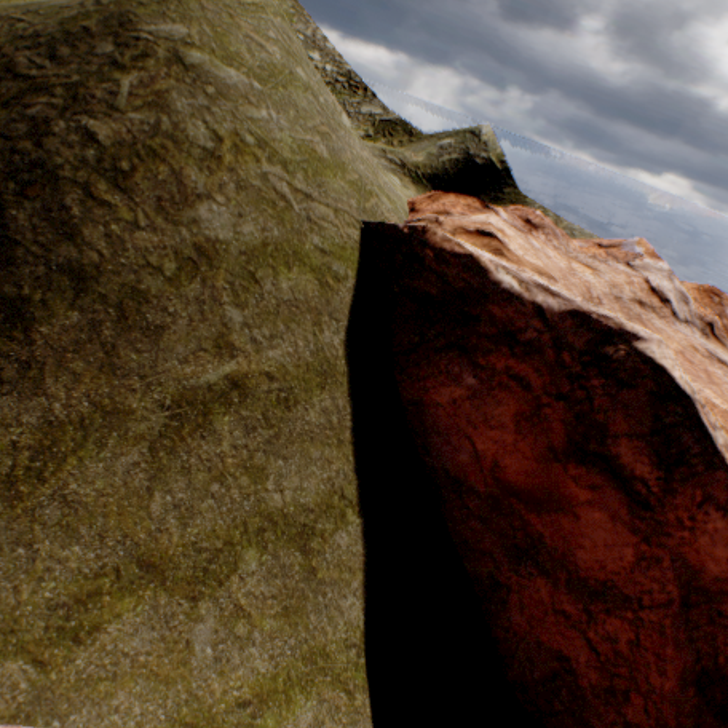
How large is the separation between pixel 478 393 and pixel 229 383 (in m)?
7.37

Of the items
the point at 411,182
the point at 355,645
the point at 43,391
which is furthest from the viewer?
the point at 411,182

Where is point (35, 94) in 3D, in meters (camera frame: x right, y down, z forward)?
(-9.24, -7.52, 14.32)

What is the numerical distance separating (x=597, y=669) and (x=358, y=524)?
736 centimetres

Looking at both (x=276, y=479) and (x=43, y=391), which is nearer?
(x=43, y=391)

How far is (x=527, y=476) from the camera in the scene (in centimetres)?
1500

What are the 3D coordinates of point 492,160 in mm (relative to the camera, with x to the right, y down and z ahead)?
(8549, -13652, 35848)

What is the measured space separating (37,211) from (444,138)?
30.3 metres

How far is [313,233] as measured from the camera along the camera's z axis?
1643 centimetres

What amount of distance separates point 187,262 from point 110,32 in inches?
333

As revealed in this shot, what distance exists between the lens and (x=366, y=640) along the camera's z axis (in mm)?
12861

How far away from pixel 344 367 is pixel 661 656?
11.2m

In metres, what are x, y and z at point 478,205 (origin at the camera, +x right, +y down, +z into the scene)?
(4.68, -6.56, 21.97)

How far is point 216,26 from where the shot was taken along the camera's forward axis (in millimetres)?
17743

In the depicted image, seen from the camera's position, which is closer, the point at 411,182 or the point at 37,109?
the point at 37,109

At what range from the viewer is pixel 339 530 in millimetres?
13686

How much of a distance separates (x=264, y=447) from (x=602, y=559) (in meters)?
9.66

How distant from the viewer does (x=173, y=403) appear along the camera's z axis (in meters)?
12.4

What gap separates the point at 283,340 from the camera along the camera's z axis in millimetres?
14567

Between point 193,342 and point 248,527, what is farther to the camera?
point 193,342

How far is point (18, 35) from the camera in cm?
1618

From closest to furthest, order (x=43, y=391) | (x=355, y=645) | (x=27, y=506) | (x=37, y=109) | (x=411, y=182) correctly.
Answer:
(x=27, y=506), (x=43, y=391), (x=355, y=645), (x=37, y=109), (x=411, y=182)

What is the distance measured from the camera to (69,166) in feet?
44.1
